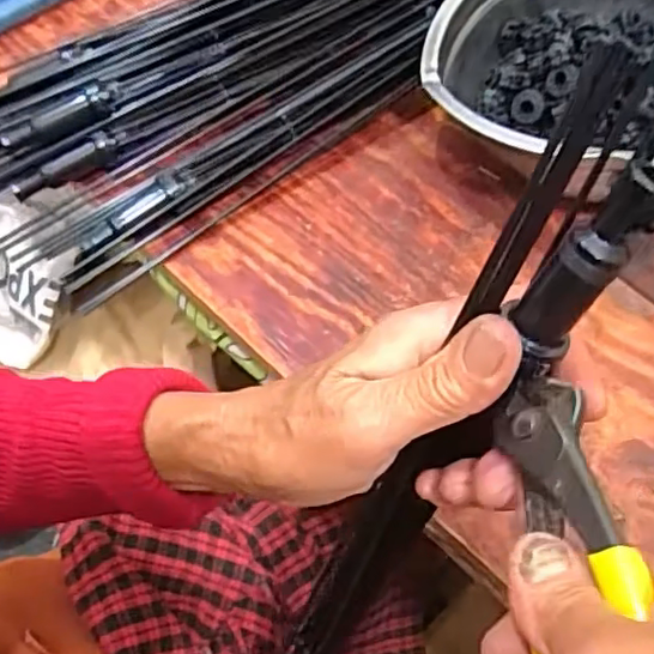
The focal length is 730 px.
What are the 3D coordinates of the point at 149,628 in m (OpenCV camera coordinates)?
(-0.110, 0.188, 0.432)

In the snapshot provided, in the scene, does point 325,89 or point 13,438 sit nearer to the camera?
point 13,438

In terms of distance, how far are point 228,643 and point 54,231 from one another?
50.3 centimetres

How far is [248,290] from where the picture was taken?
433mm

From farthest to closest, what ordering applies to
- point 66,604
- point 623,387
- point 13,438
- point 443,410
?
point 66,604 > point 623,387 > point 13,438 > point 443,410

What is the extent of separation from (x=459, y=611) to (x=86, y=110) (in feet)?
2.742

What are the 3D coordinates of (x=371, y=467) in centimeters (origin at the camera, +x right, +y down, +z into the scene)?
(1.5, 4.8, 24.0)

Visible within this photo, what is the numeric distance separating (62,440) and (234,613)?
22.4 cm

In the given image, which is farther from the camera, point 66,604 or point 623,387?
point 66,604

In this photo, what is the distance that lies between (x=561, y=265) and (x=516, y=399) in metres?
0.046

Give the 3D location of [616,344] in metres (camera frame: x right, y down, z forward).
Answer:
(0.160, 0.012, 0.410)

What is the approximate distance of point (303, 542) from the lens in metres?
0.543

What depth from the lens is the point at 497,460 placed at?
0.794 ft

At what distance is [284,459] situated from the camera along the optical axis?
24.7 cm

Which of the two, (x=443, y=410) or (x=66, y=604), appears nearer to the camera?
(x=443, y=410)

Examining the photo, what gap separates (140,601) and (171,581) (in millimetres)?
31

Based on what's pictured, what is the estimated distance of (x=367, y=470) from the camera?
24.1 cm

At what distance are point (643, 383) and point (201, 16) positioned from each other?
34.8 cm

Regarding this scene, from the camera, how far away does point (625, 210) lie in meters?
0.202

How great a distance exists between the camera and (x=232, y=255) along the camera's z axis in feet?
1.460

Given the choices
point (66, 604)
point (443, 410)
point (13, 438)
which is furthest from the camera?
point (66, 604)

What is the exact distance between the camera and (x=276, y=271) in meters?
0.441

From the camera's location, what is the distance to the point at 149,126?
1.571 ft
